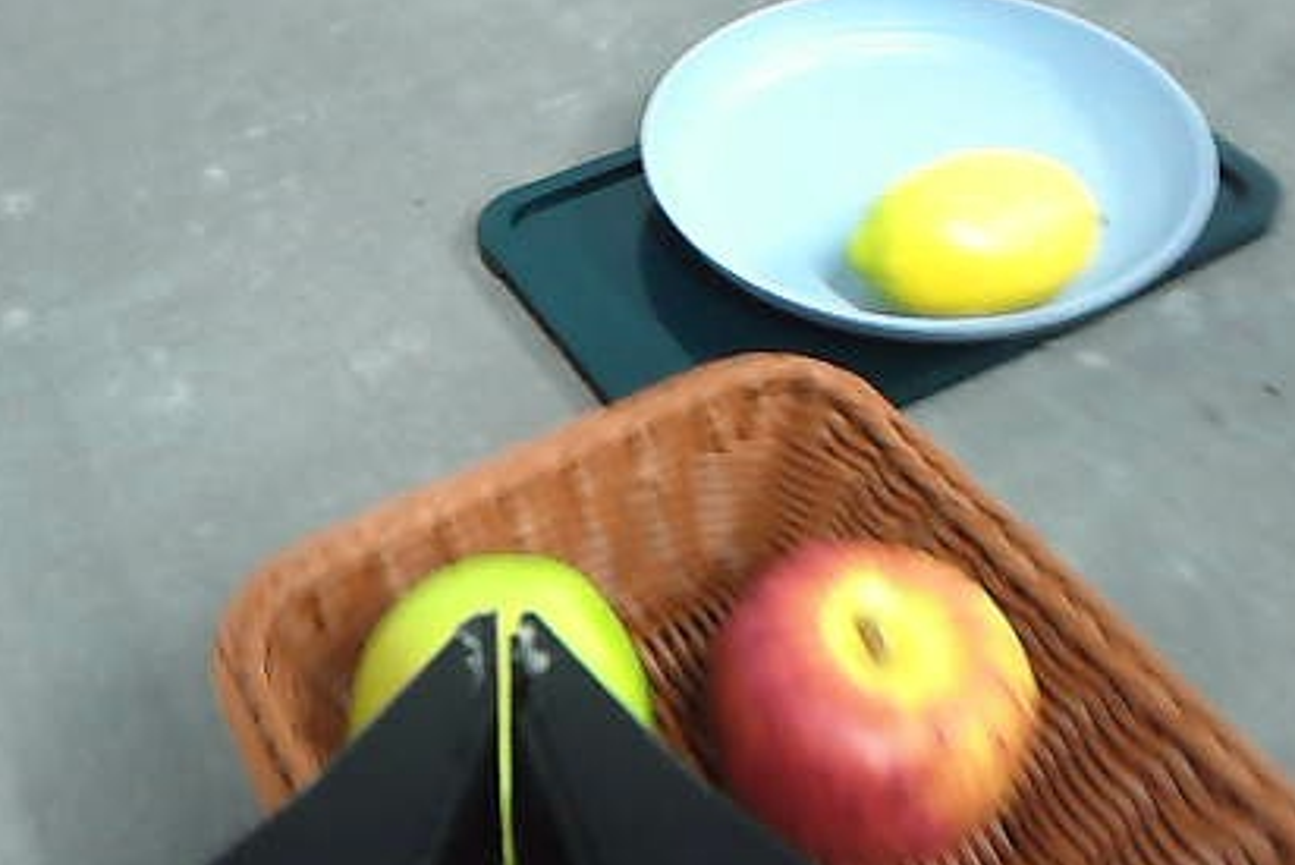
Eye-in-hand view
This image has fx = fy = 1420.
Operator: how far is the brown wicker basket near 1148,819 from the plate near 806,105 in real life
Give it in inches.
Robot: 13.6
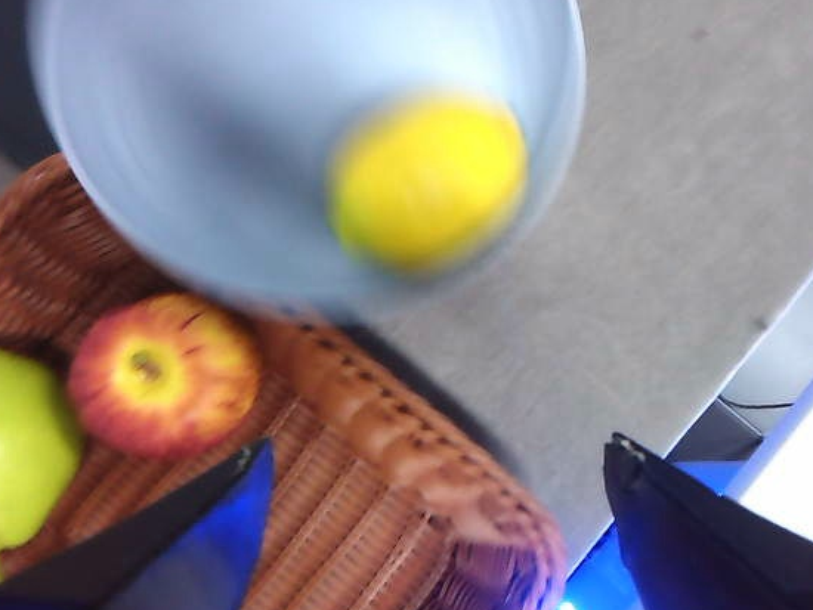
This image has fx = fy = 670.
Operator: how far is the green pear-like fruit near 21,439 from the brown wicker basket near 411,561 in real life
Give it in inches.
Robot: 7.1
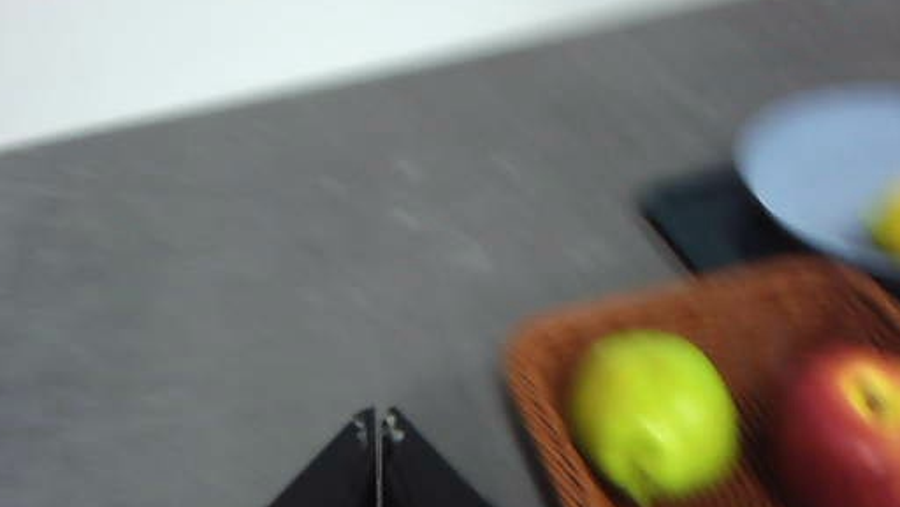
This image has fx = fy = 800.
Operator: how far is the lemon near 899,227 from the green pear-like fruit near 653,412 in real life
Give it in inches.
Robot: 9.5
